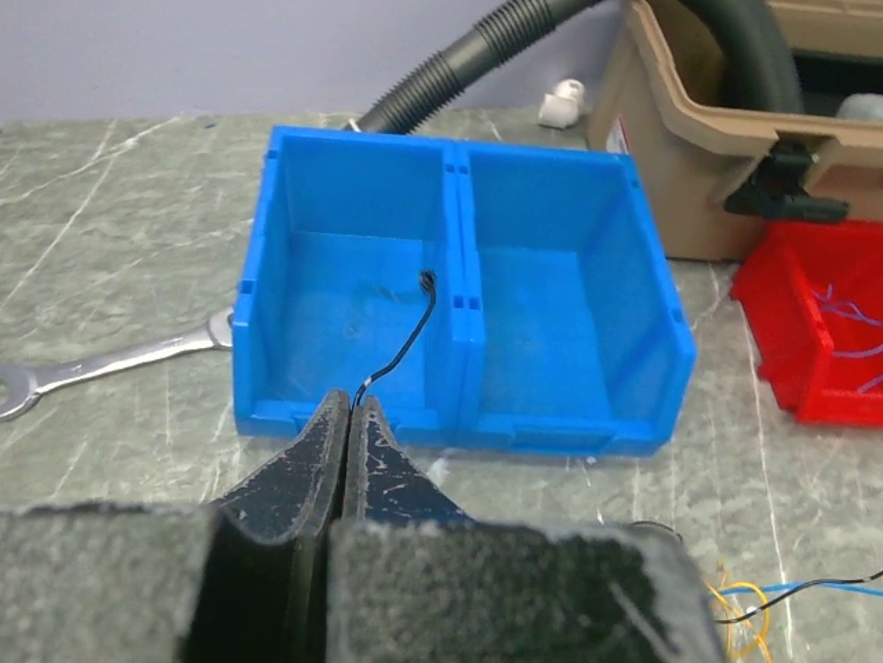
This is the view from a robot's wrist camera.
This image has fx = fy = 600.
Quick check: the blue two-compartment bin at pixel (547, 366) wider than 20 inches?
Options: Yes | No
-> No
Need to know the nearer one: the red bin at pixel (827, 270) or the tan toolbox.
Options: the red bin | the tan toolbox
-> the tan toolbox
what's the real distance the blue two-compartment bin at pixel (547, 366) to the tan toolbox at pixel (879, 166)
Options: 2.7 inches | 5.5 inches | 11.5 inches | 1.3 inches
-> 11.5 inches
